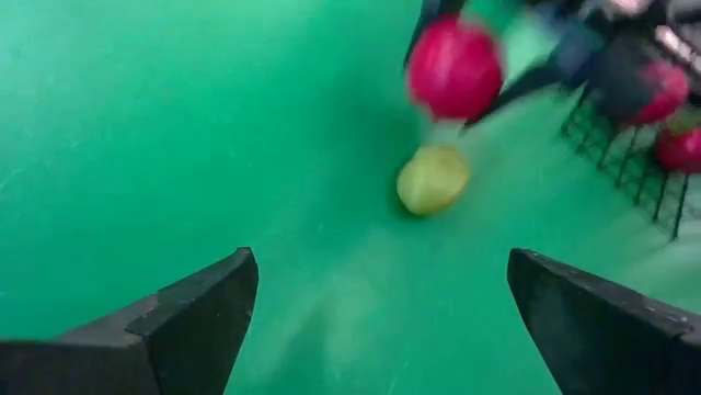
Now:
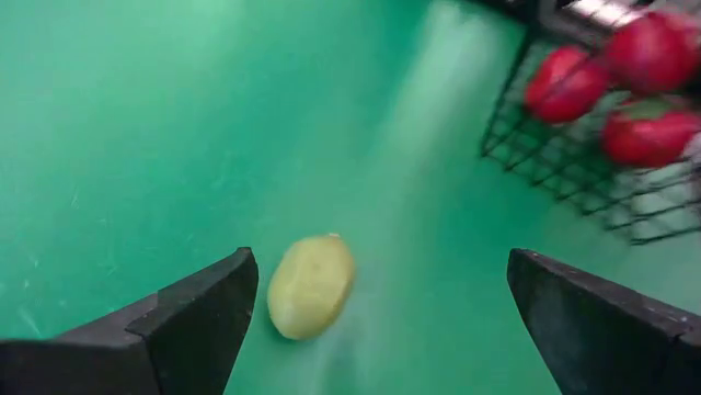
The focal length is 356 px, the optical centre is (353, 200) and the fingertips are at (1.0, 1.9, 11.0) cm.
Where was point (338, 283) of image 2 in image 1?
[456, 185]
